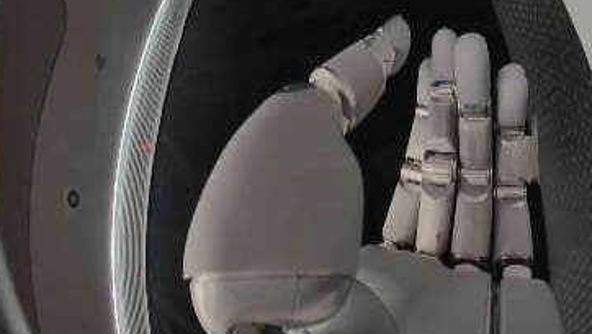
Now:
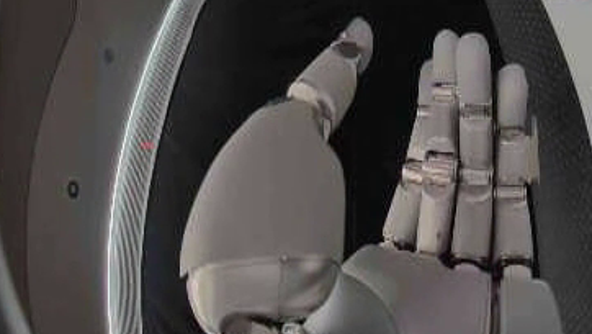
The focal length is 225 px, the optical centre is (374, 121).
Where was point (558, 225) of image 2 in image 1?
[563, 172]
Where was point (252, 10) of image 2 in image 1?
[242, 1]
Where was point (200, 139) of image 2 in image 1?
[196, 136]
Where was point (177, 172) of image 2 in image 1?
[175, 172]
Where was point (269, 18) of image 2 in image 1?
[258, 7]
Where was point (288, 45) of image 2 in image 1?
[279, 30]
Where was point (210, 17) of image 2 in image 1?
[200, 13]
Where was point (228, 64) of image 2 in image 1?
[220, 57]
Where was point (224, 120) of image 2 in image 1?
[219, 113]
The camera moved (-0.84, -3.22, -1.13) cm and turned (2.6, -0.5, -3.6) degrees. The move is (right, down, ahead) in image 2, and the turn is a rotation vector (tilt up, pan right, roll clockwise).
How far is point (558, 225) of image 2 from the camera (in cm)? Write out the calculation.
Match in image 1: (563, 172)
Lens distortion: too large to triangulate
Depth by eye ≈ 21.1 cm
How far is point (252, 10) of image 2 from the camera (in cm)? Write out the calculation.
Match in image 1: (242, 1)
Lens distortion: too large to triangulate
Depth by eye ≈ 114.0 cm
